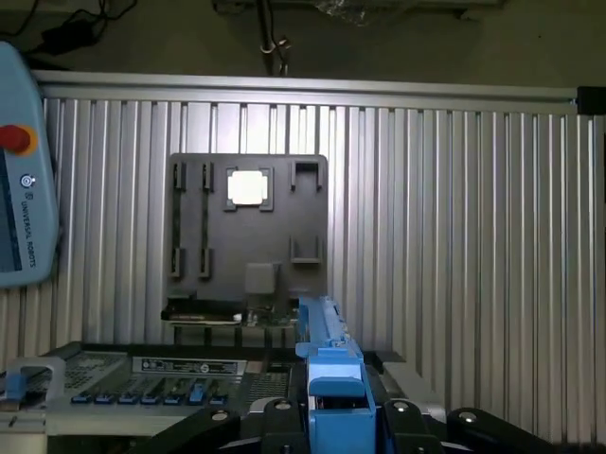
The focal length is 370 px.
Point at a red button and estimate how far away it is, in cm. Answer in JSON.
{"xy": [14, 139], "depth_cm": 42.5}
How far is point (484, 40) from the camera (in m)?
1.364
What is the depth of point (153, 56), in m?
1.305
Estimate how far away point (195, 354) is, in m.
0.462
